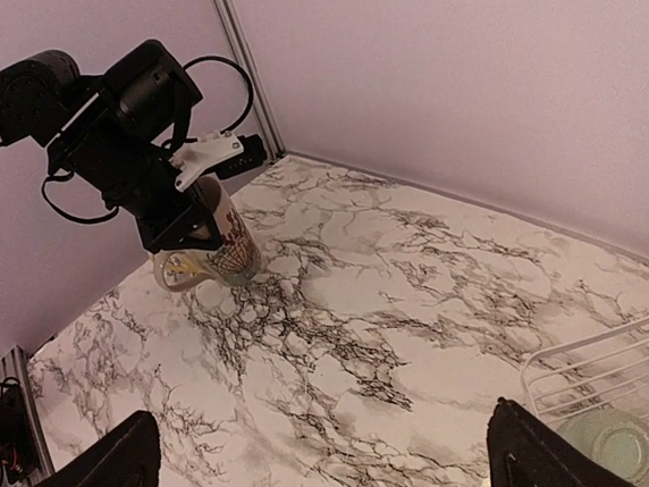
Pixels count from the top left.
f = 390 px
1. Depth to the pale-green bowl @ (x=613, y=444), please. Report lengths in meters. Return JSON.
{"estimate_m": 0.206}
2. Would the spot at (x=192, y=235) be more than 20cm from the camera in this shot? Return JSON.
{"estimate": true}
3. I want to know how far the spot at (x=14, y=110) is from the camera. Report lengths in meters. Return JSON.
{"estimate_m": 0.217}
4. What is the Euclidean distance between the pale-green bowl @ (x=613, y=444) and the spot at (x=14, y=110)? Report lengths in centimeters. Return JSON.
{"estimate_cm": 50.8}
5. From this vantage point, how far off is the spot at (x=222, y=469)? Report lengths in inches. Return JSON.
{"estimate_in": 14.1}
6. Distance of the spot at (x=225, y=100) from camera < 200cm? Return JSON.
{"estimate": true}
